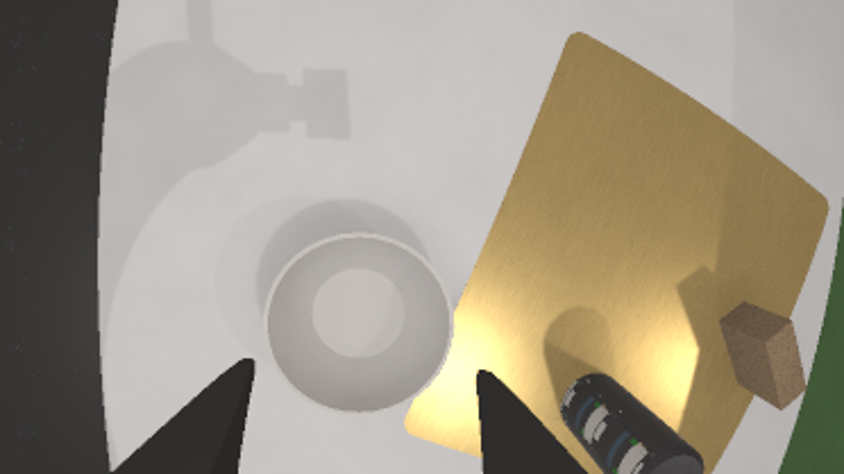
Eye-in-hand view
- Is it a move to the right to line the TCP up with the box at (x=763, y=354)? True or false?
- True.
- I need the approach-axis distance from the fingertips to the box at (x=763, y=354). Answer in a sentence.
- The fingertips would draw level with the box at (x=763, y=354) after a forward move of 13.4 cm.
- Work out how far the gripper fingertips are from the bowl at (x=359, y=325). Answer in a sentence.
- The bowl at (x=359, y=325) sits 22.0 cm from the gripper's fingertips.
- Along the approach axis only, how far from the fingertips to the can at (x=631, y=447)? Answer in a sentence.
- Depth-wise, along the approach, the can at (x=631, y=447) lies in front of the fingers by 6.5 cm.
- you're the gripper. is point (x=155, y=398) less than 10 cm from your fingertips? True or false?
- False.
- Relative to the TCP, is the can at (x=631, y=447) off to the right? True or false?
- True.
